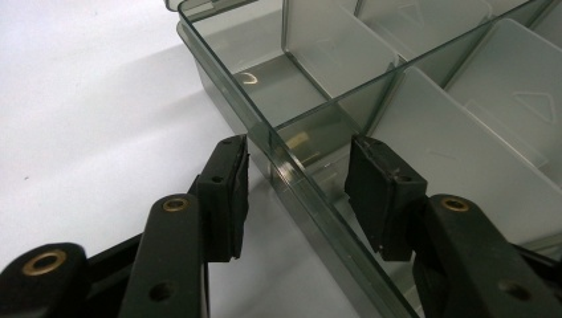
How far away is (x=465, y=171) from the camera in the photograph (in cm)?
8.7

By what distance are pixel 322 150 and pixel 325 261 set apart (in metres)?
0.04

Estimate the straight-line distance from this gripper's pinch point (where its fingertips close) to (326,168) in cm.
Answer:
1.0

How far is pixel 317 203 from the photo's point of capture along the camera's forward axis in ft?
0.22

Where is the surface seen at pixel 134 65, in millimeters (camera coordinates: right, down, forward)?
(-74, -47, 144)

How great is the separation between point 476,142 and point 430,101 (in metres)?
0.02

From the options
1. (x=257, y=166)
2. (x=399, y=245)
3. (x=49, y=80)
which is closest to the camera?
(x=399, y=245)

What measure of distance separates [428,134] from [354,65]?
0.04m

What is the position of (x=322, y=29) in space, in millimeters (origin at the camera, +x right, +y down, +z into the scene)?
(17, -52, 116)

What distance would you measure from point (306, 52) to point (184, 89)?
6.1cm

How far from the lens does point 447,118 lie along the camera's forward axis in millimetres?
85

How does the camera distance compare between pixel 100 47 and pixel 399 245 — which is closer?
pixel 399 245

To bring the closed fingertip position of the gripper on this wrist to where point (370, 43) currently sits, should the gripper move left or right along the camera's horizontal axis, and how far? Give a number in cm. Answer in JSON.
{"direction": "right", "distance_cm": 2.0}

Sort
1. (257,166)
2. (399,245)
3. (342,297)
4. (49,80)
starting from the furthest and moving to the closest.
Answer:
(49,80)
(257,166)
(342,297)
(399,245)

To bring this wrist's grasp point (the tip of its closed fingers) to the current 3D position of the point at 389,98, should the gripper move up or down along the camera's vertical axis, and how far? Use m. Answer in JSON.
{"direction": "up", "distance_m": 0.023}

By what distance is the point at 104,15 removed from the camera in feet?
0.54

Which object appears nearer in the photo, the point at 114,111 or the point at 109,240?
the point at 109,240

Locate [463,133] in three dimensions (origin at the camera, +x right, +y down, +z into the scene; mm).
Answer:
(52, -7, 82)

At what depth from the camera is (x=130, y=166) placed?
0.382 feet

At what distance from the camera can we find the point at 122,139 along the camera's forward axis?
12.3cm

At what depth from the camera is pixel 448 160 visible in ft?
0.30

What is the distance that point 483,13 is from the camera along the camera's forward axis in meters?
0.11

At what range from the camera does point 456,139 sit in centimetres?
8.5

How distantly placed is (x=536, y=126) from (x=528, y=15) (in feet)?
0.16

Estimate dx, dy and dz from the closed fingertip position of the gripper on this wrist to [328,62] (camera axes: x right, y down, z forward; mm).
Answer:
(10, -43, 12)

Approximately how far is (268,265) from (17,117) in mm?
128

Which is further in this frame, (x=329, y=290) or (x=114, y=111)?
(x=114, y=111)
